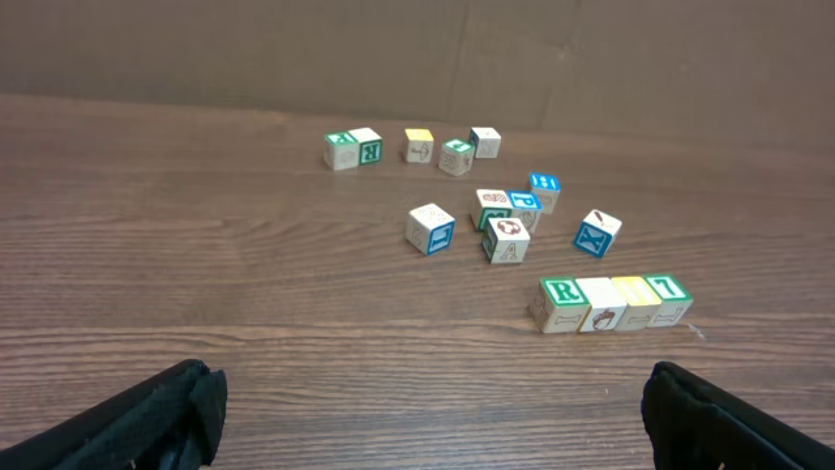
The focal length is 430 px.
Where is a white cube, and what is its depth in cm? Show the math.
Location: (431, 223)
Endpoints: (412, 210), (450, 248)
Apparent size = √((450 − 412)² + (248 − 210)²) = 54 px
Real size ≈ 4.9 cm
Depth = focal length × real size ÷ apparent size = 430 × 4.9 ÷ 54 = 39.0 cm
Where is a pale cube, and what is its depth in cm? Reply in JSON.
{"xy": [491, 204], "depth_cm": 40.0}
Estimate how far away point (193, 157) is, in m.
0.454
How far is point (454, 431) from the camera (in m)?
0.252
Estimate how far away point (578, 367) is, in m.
0.301
